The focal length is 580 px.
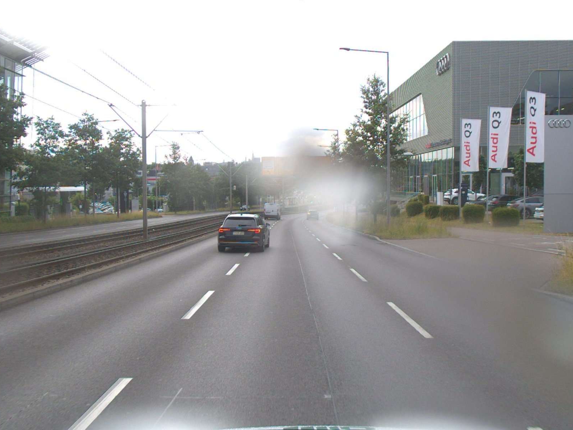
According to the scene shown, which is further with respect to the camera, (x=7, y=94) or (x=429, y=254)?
(x=7, y=94)

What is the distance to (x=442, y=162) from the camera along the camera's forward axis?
79.2 meters

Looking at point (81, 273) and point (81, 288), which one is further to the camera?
point (81, 273)

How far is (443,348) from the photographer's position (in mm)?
6539

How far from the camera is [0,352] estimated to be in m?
6.39

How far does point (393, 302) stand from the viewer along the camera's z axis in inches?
389

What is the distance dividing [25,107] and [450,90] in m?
51.1

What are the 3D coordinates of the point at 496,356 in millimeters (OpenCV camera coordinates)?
(2246, 1442, 6147)

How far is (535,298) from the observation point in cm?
1050

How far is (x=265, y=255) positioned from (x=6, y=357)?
1437 centimetres

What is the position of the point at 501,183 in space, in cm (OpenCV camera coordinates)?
(2760, -388, 7359)

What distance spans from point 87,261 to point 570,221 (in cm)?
2418

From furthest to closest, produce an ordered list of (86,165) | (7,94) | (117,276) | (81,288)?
1. (86,165)
2. (7,94)
3. (117,276)
4. (81,288)

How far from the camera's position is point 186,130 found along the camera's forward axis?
33.0 m

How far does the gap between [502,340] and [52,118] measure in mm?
53855

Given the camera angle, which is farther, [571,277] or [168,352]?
[571,277]

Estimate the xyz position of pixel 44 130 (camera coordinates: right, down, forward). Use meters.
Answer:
(-21.69, -7.23, 52.39)

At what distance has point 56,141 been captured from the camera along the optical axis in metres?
53.7

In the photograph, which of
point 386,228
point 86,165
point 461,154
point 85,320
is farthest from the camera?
point 86,165

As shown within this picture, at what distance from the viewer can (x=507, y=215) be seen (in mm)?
35513

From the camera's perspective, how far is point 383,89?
43.8 metres

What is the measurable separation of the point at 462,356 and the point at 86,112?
211ft

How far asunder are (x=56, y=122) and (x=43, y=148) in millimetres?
3224
